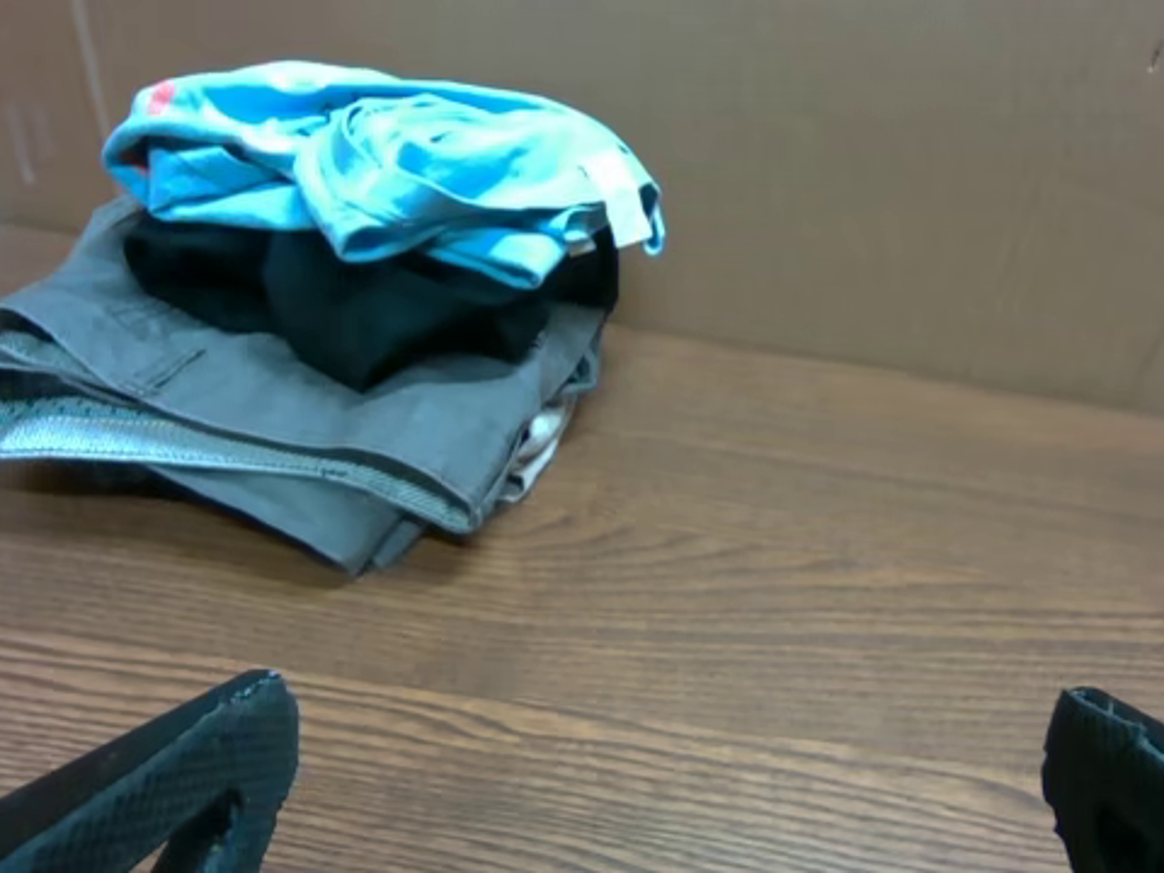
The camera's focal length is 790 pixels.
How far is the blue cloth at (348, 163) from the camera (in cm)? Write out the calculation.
Physical span ≈ 24.9 cm
Edge pixels: (119, 128), (661, 212)
Span in pixels = √((661 − 119)² + (212 − 128)²) = 548 px
Distance from the camera = focal length × physical span ÷ span in pixels = 790 × 24.9 ÷ 548 = 35.9 cm
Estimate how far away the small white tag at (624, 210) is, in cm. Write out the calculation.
Physical span ≈ 4.5 cm
Edge pixels: (600, 154), (638, 241)
Span in pixels = √((638 − 600)² + (241 − 154)²) = 95 px
Distance from the camera = focal length × physical span ÷ span in pixels = 790 × 4.5 ÷ 95 = 37.4 cm
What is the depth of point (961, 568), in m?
0.417
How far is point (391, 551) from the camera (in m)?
0.347
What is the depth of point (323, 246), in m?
0.338
